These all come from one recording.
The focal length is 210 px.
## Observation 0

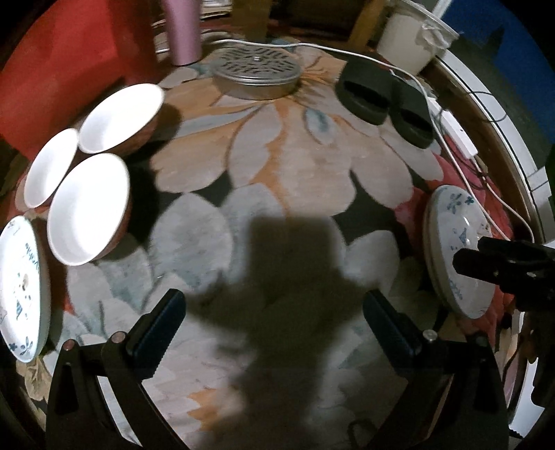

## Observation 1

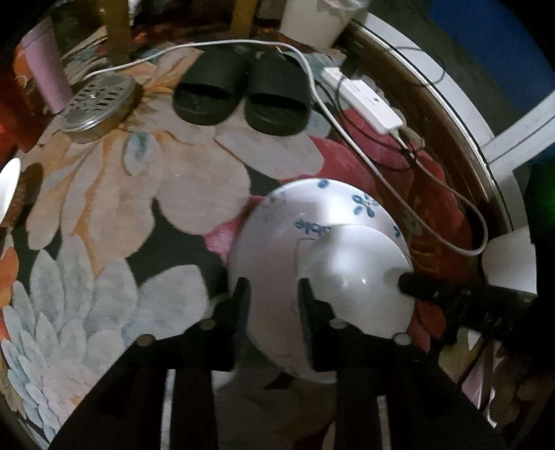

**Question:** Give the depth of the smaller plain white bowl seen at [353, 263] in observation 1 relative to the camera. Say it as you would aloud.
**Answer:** eighteen centimetres

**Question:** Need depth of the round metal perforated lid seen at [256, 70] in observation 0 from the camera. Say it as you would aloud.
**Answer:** twenty-three centimetres

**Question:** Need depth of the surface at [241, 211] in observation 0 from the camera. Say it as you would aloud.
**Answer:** twenty centimetres

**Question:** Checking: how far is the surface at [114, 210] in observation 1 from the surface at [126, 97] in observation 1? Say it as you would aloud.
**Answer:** seventeen centimetres

